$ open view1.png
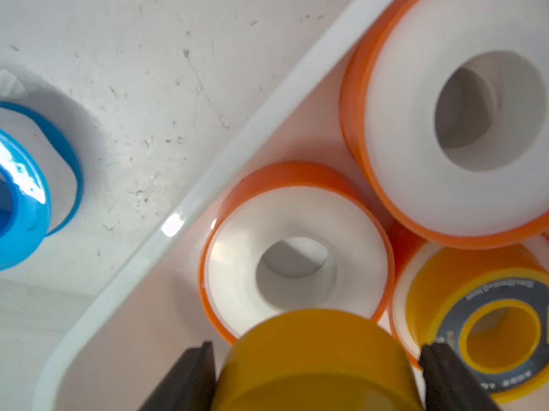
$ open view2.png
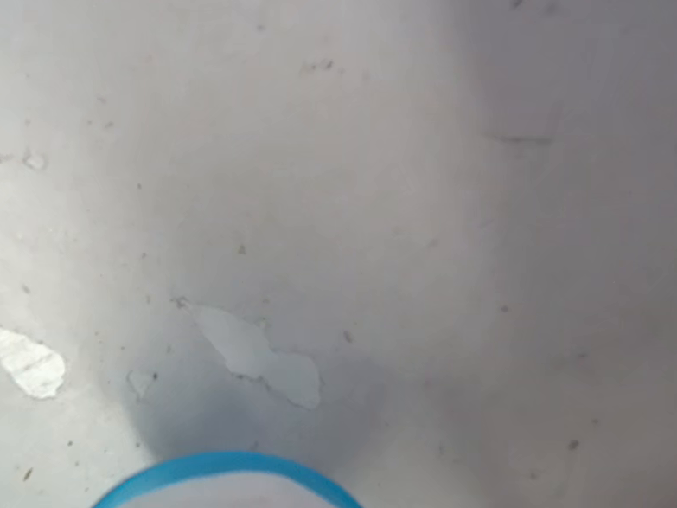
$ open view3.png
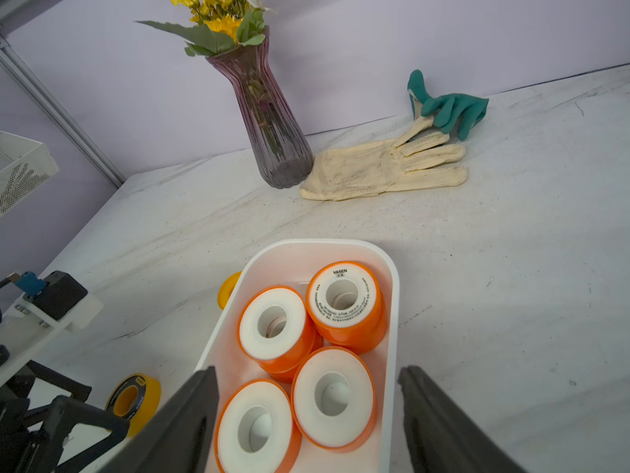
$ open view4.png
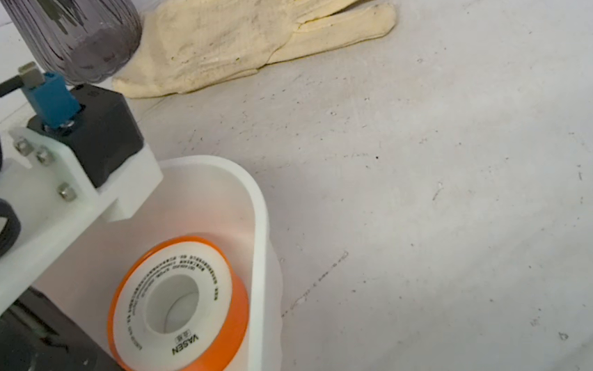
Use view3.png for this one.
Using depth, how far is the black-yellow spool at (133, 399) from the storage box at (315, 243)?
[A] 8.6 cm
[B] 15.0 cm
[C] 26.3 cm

[C]

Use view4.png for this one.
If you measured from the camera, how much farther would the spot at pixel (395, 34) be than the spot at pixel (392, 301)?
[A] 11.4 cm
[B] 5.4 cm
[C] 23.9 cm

[A]

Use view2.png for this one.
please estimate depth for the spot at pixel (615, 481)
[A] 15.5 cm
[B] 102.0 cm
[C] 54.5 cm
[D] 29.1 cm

[A]

